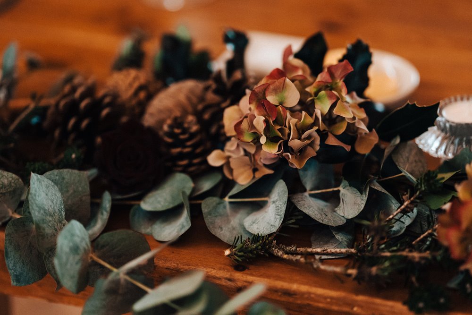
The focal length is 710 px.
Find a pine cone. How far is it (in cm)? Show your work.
Pixel: (81, 114)
Edges: (48, 131), (116, 95)
Span in the image = sqrt((116 - 48)^2 + (131 - 95)^2) = 77 px
Physical span: about 6.5 cm
Distance from the camera = focal length * physical span / span in the image = 710 * 6.5 / 77 = 59.9 cm
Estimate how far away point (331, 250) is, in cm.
48.1
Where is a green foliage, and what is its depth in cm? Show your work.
Pixel: (407, 122)
Edges: (377, 133), (437, 111)
Span in the image = sqrt((437 - 377)^2 + (133 - 111)^2) = 64 px
Physical span: about 4.6 cm
Distance from the camera = focal length * physical span / span in the image = 710 * 4.6 / 64 = 51.0 cm
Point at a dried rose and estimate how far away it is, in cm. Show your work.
Pixel: (130, 157)
Edges: (123, 123), (137, 191)
Span in the image = sqrt((137 - 123)^2 + (191 - 123)^2) = 69 px
Physical span: about 5.3 cm
Distance from the camera = focal length * physical span / span in the image = 710 * 5.3 / 69 = 54.5 cm
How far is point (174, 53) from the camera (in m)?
0.70
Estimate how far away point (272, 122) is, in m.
0.48
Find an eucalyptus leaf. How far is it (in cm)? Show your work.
Pixel: (46, 211)
Edges: (40, 175), (50, 247)
Span in the image = sqrt((50 - 40)^2 + (247 - 175)^2) = 73 px
Physical span: about 4.9 cm
Distance from the camera = focal length * physical span / span in the image = 710 * 4.9 / 73 = 47.7 cm
